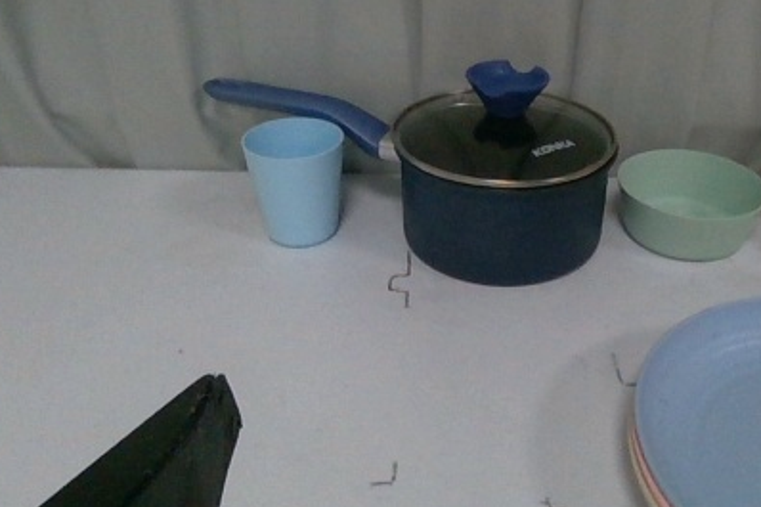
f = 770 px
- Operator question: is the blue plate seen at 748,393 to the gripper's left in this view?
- No
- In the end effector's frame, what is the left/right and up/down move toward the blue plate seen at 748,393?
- 162 millimetres right, then 243 millimetres down
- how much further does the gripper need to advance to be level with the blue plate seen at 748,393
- 261 millimetres
